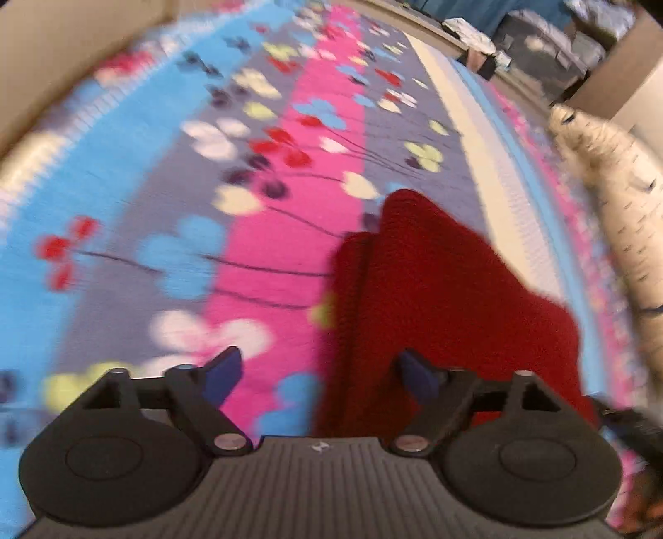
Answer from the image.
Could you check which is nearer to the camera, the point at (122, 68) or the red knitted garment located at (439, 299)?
the red knitted garment located at (439, 299)

